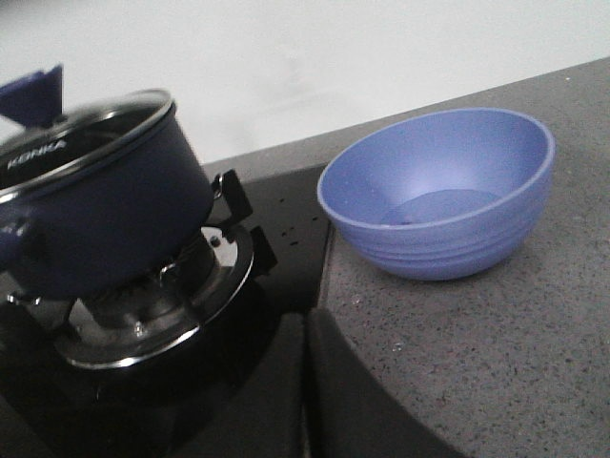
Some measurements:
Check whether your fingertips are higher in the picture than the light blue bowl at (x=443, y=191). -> no
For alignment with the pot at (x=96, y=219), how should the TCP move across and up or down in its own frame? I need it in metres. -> left by 0.126m, then down by 0.029m
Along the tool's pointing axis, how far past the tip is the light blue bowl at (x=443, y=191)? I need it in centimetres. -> 25.9cm
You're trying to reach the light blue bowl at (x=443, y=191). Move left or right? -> right
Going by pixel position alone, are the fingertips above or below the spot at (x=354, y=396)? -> above
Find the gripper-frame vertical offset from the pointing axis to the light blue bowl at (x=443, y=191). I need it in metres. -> down by 0.040m
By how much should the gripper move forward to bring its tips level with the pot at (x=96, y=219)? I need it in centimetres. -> 16.7cm
